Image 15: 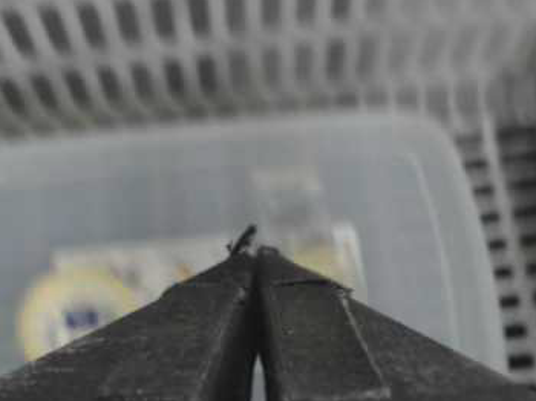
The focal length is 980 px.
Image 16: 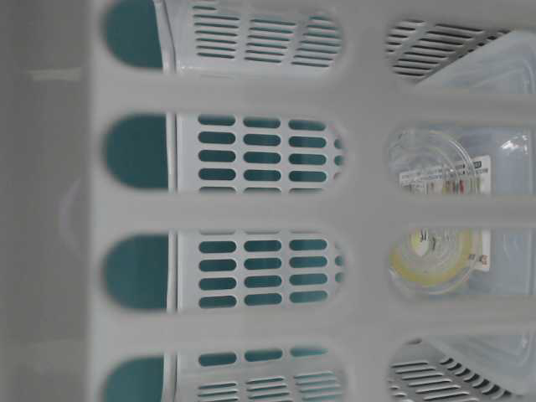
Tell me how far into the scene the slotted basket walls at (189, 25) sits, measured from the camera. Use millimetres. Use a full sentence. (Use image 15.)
The depth of the slotted basket walls at (189, 25) is 433 mm.
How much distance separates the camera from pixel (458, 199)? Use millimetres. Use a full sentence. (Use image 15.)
The image puts pixel (458, 199) at a depth of 383 mm.
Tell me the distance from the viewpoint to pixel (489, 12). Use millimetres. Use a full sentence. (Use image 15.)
The camera is separated from pixel (489, 12) by 451 mm.
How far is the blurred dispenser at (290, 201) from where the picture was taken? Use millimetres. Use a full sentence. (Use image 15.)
The camera sees the blurred dispenser at (290, 201) at a depth of 389 mm.
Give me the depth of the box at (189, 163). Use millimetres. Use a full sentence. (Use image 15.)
Seen from the camera, the box at (189, 163) lies at a depth of 400 mm.
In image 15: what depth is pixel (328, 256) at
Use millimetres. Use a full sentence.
In camera coordinates, pixel (328, 256) has a depth of 375 mm.
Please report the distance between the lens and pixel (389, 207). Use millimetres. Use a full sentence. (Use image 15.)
Seen from the camera, pixel (389, 207) lies at a depth of 386 mm.
